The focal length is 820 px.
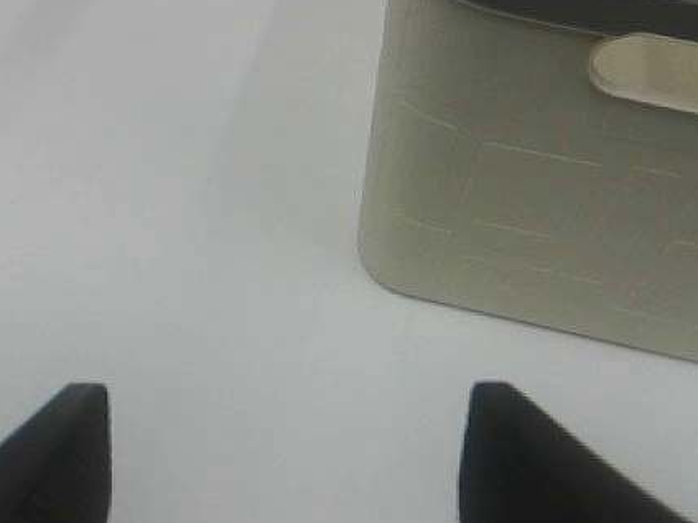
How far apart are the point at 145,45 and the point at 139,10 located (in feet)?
0.123

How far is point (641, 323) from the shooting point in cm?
40.4

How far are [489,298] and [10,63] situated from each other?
335 mm

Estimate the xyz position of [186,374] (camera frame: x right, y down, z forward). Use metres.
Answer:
(-0.078, 0.054, 0.394)

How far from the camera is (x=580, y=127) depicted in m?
0.301

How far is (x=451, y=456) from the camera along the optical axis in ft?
1.267

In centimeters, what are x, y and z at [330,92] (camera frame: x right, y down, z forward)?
(-1.2, -10.9, 52.8)

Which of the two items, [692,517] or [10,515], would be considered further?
[692,517]

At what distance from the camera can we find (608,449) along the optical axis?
0.398m

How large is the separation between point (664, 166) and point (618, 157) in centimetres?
1.7

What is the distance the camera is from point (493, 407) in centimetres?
11.1

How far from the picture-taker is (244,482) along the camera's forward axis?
1.201ft

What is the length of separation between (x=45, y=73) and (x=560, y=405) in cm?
36.4

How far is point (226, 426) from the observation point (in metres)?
0.381

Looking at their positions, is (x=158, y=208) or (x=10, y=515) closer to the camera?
(x=10, y=515)

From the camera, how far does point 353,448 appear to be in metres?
0.382

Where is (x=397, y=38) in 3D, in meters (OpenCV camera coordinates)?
(0.018, -0.081, 0.300)

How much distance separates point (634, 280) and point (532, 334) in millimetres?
72

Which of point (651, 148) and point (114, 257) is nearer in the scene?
point (651, 148)

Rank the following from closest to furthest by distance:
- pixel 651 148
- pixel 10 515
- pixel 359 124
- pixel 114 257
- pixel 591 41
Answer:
pixel 10 515 → pixel 591 41 → pixel 651 148 → pixel 114 257 → pixel 359 124

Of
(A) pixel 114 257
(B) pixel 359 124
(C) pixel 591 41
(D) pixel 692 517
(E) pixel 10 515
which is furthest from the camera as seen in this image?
(B) pixel 359 124

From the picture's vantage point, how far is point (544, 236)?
1.176ft

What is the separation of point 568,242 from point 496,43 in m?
0.115
